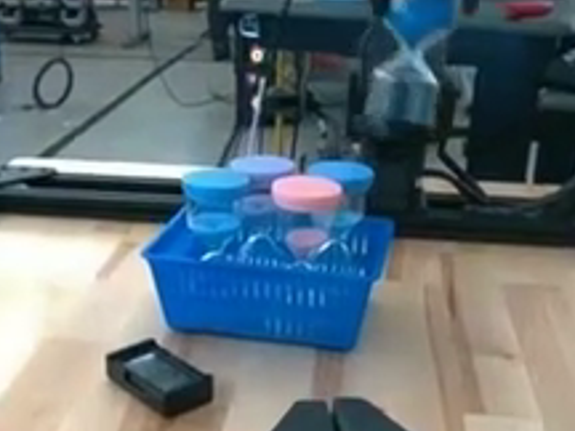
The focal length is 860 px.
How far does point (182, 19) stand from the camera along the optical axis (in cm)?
572.2

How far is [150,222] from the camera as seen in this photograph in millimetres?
764

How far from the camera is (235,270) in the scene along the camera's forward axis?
1.764 feet

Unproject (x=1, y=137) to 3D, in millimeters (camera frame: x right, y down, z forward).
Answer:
(-1356, -368, 4052)

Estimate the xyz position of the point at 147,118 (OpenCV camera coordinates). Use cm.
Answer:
(-70.7, -48.1, 434.9)

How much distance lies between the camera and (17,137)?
13.317 ft

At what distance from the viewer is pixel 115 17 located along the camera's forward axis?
5.723 metres

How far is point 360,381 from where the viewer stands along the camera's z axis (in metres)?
0.513

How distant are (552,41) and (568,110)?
8.0cm

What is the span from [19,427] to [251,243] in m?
0.183

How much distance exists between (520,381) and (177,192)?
1.294ft

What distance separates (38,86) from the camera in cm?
476.6

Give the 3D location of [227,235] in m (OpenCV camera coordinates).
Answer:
(-0.039, 0.013, 0.553)

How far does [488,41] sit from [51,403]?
726 millimetres

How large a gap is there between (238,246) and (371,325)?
0.107 meters

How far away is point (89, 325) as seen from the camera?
56.9 centimetres

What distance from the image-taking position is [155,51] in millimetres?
5523

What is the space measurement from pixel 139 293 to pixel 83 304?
4.3 centimetres
